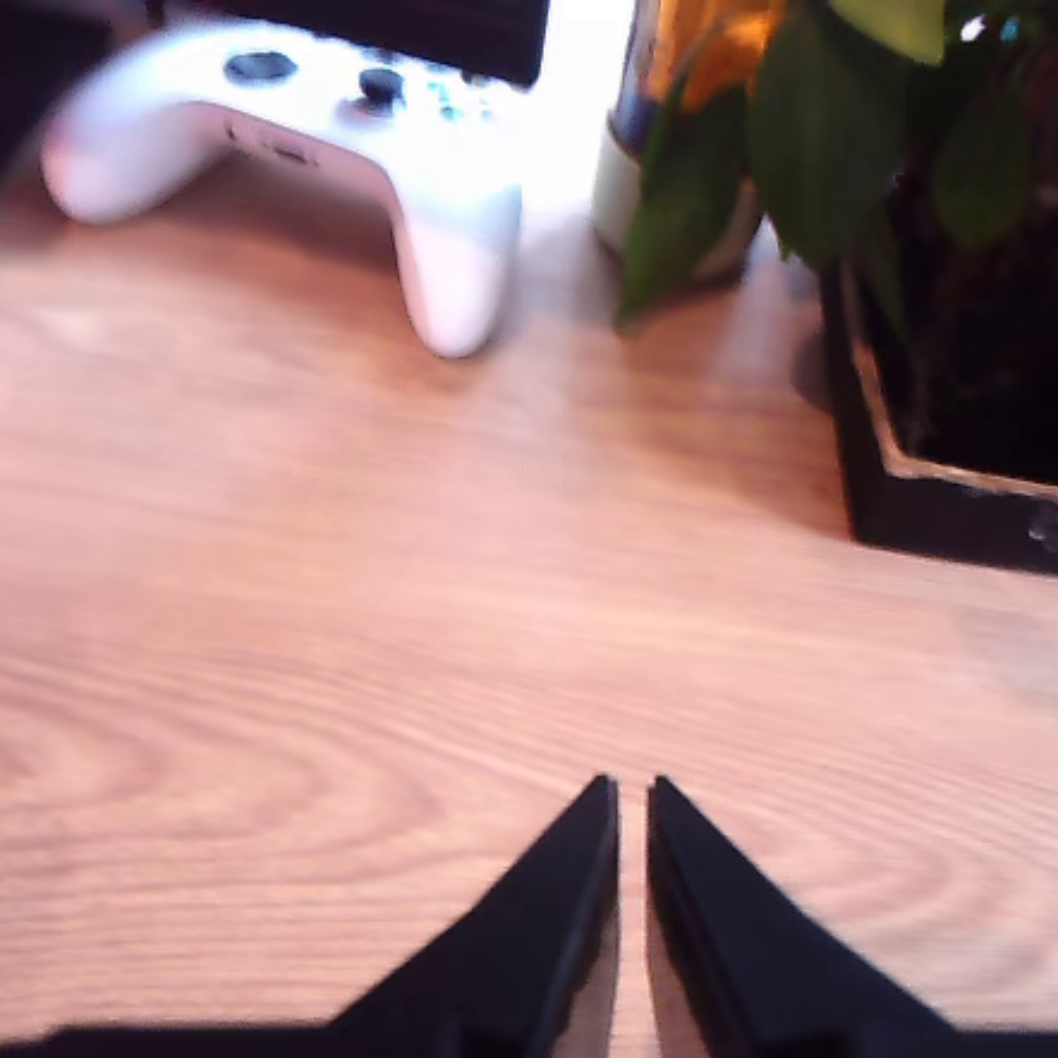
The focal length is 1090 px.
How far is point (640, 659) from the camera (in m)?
0.308
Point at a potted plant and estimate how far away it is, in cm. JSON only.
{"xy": [1032, 360], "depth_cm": 38.2}
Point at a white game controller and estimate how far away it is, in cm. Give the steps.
Pixel: (312, 142)
Endpoints: (93, 78), (521, 237)
Span in pixels = sqrt((521 - 93)^2 + (237 - 78)^2) = 457 px
Real span ≈ 15.2 cm
Distance = focal length * real span / span in pixels = 1090 * 15.2 / 457 = 36.3 cm
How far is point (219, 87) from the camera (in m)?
0.355
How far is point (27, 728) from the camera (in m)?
0.266
